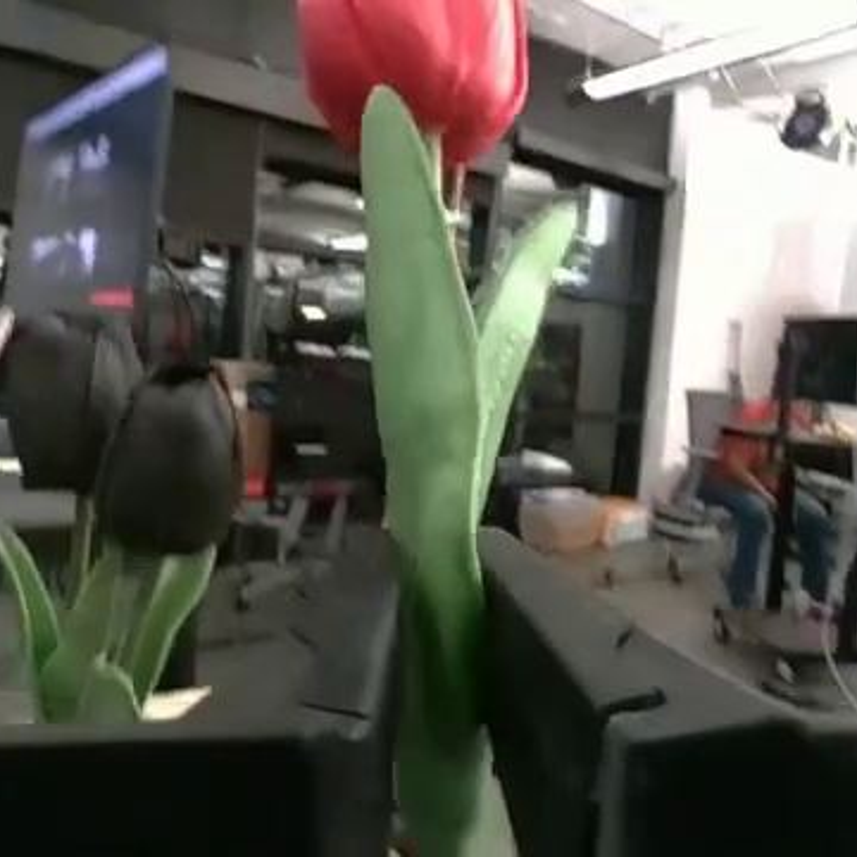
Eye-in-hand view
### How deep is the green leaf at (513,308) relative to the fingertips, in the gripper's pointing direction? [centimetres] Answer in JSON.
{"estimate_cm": 1.4}

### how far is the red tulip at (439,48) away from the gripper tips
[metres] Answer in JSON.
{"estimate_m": 0.077}

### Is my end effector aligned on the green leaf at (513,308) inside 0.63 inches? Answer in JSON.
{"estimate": false}

